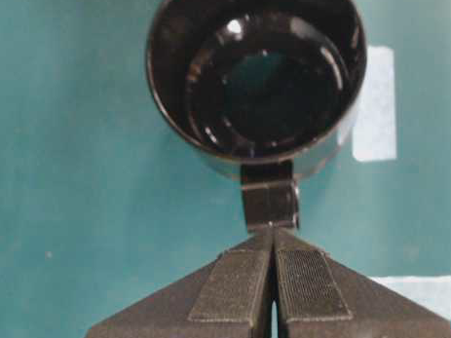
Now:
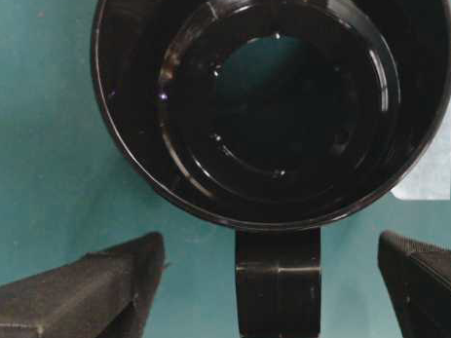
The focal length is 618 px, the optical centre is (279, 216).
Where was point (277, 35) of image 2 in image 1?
[264, 52]
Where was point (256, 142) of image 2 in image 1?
[254, 125]
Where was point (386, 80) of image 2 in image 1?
[339, 71]
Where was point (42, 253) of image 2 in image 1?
[108, 216]
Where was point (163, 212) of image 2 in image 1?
[192, 181]
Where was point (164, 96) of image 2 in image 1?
[190, 91]
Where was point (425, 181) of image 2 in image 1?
[377, 146]
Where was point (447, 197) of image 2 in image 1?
[393, 156]
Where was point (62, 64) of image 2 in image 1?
[117, 83]
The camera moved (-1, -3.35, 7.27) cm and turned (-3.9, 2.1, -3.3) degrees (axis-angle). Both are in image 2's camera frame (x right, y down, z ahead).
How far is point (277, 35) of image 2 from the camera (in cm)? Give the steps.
Same point in image 1: (264, 52)
Lens distortion: small
Without the rotation = (264, 52) rotated by (3.9, -2.1, 3.3) degrees = (252, 5)
Shift in y = 5 - 35 = -30 px
Pixels from centre = 5 - 216 = -211 px
Depth = (focal length * move down - pixels from centre * move ahead) / shift = (618 * (-3.35) - (-211) * 7.27) / (-30) = (-2070.3 - (-1533.97)) / (-30) = -536.33 / (-30) = 17.9 cm
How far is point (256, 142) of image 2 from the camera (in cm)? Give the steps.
Same point in image 1: (254, 125)
Lens distortion: small
Without the rotation = (254, 125) rotated by (3.9, -2.1, 3.3) degrees = (237, 79)
Shift in y = 79 - 142 = -63 px
Pixels from centre = 79 - 216 = -137 px
Depth = (focal length * move down - pixels from centre * move ahead) / shift = (618 * (-3.35) - (-137) * 7.27) / (-63) = (-2070.3 - (-995.99)) / (-63) = -1074.31 / (-63) = 17.1 cm
